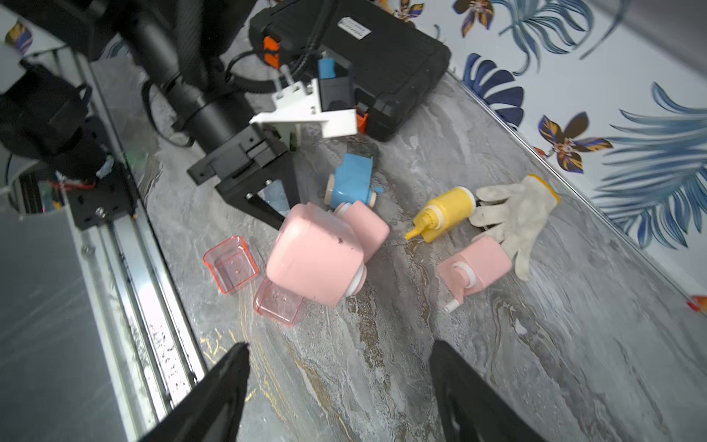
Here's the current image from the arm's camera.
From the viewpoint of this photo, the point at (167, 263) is 348 mm away.
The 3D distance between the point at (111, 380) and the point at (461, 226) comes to 535 mm.
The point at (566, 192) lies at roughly 537 mm from the camera.
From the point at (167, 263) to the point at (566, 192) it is 766 mm.
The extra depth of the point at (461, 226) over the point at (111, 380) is 165 mm.
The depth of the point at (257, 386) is 305 mm.
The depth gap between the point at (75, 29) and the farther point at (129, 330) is 131 mm.
